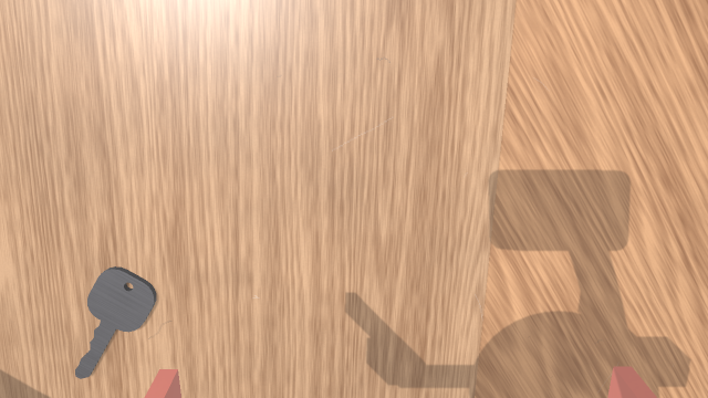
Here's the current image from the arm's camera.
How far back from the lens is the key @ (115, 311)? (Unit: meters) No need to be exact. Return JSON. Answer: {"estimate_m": 0.23}
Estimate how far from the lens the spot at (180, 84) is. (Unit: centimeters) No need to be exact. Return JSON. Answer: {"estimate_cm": 21}
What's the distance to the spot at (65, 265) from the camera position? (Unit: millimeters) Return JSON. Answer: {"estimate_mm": 229}
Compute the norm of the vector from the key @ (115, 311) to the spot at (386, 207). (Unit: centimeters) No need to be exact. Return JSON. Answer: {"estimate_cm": 13}
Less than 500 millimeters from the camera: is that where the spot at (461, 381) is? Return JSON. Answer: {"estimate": true}
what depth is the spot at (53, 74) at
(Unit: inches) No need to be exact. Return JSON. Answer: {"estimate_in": 8}
